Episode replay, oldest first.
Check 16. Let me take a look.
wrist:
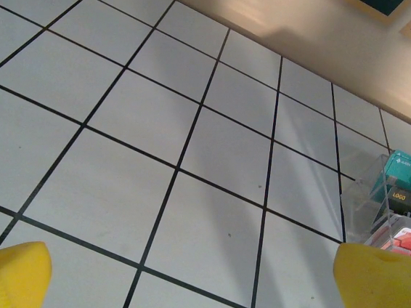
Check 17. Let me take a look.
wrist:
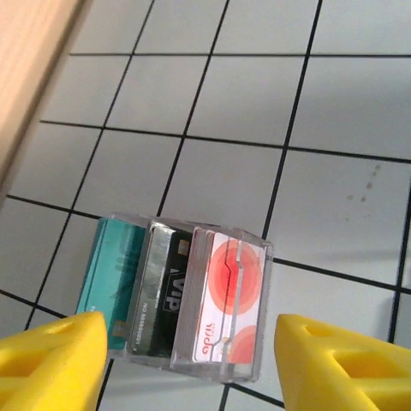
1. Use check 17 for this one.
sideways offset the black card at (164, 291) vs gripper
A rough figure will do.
Left by 17 mm.
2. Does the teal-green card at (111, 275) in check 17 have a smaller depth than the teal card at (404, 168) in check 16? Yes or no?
Yes.
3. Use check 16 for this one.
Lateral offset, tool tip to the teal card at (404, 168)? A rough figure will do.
Right by 232 mm.
